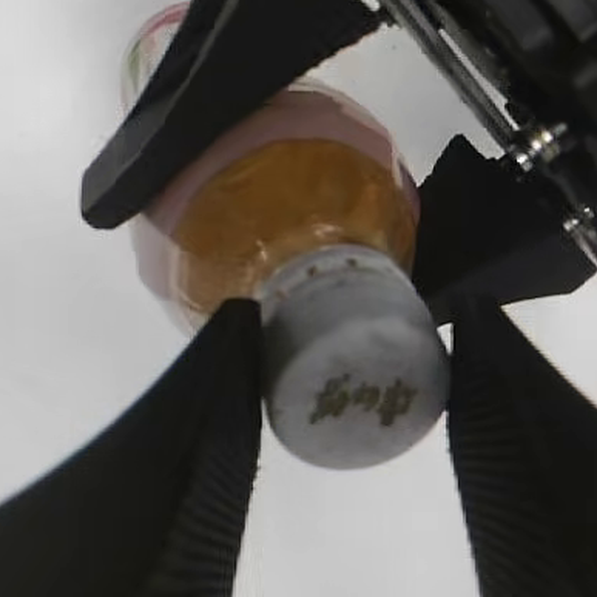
In reality, the cap is 2.6 centimetres wide.
The camera is separated from the bottle by 14.1 centimetres.
